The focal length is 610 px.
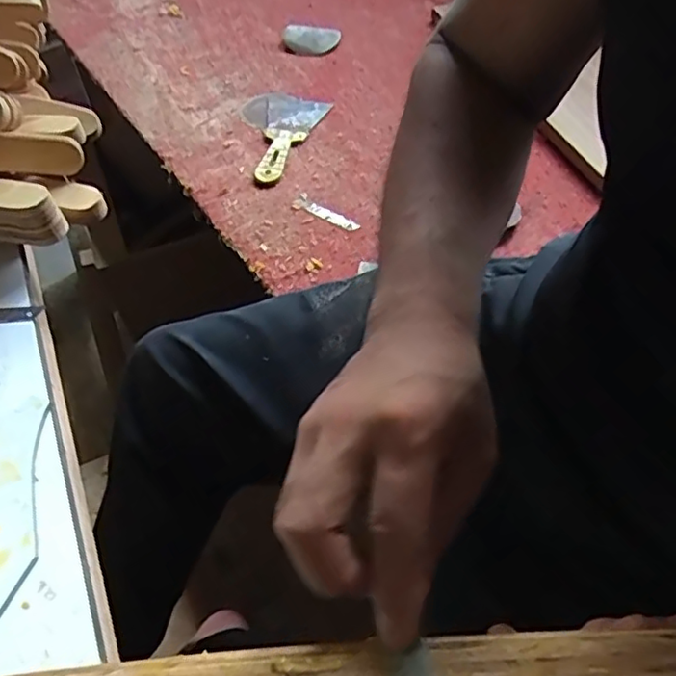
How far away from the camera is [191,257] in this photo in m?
1.07

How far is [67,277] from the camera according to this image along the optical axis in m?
1.72

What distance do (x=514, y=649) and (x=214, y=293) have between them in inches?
37.62

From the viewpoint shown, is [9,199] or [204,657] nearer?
[204,657]

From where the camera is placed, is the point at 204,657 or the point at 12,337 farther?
the point at 12,337

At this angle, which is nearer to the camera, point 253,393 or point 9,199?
point 253,393

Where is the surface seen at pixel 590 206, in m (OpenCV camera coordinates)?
(0.317, -0.165, 0.767)

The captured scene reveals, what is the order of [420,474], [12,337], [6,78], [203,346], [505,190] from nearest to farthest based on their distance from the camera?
[420,474] → [505,190] → [203,346] → [12,337] → [6,78]

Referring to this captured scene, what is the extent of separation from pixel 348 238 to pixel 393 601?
561mm

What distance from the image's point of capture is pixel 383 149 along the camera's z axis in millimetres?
861

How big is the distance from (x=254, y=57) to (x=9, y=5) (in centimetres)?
43.2

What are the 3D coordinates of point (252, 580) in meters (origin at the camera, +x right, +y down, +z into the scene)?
(-0.166, 0.471, 1.190)

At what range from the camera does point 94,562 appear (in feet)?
1.64

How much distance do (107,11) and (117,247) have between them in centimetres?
48.2

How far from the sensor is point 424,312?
29.1 centimetres

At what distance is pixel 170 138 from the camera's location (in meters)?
0.89

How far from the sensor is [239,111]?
0.92m

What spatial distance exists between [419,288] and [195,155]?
644mm

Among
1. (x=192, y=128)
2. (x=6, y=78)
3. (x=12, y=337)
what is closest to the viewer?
(x=12, y=337)

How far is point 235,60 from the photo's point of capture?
3.338ft

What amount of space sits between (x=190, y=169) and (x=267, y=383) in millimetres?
457

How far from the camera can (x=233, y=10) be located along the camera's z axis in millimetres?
1128

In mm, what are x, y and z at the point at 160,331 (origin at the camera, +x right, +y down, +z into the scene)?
(-165, -6, 568)
